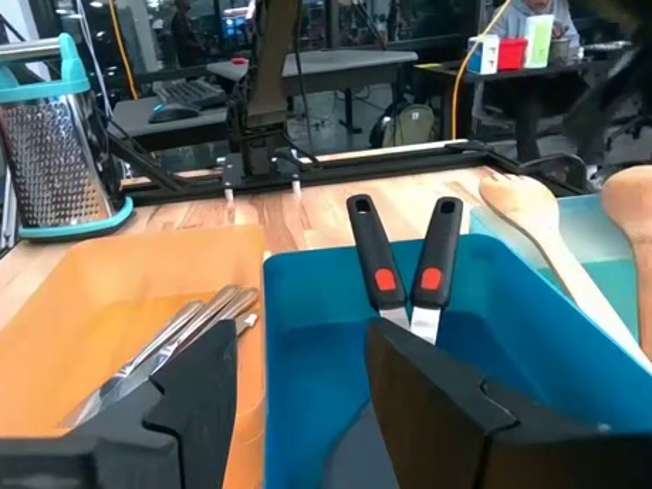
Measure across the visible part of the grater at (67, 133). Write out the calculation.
True size ≈ 13.0 cm
Edges: (6, 147), (103, 125)
Apparent size = √((103 − 6)² + (147 − 125)²) = 99 px
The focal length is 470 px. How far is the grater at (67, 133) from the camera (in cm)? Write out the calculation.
Distance = focal length × true size ÷ apparent size = 470 × 13.0 ÷ 99 = 61.7 cm
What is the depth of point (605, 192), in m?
0.40
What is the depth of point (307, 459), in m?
0.28
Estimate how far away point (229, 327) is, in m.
0.10
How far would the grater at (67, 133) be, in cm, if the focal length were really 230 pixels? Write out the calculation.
Distance = focal length × true size ÷ apparent size = 230 × 13.0 ÷ 99 = 30.2 cm
